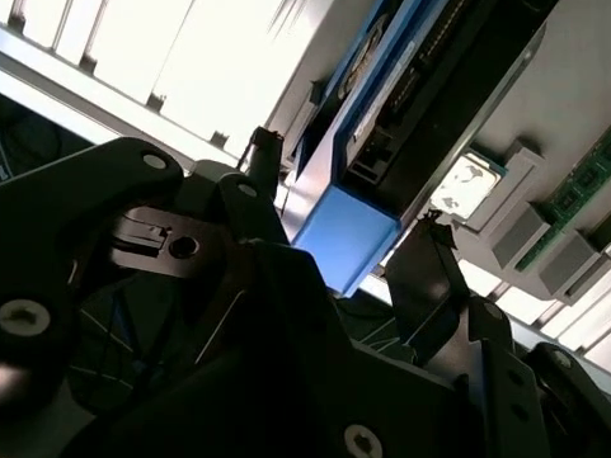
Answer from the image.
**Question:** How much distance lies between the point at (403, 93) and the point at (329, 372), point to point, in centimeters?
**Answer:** That's roughly 7.2 centimeters.

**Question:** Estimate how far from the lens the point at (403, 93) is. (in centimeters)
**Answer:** It's 11.7 centimeters away.

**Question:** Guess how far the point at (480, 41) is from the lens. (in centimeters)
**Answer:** 10.9 centimeters, roughly.

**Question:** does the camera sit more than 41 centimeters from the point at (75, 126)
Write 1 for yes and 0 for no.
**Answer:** 0

